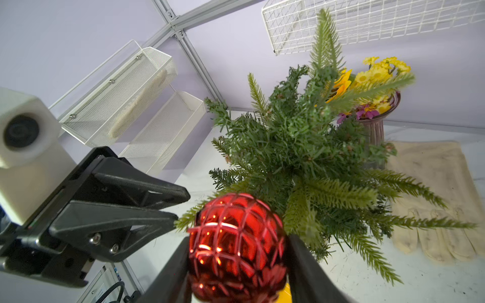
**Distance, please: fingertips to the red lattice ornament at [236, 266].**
32 millimetres

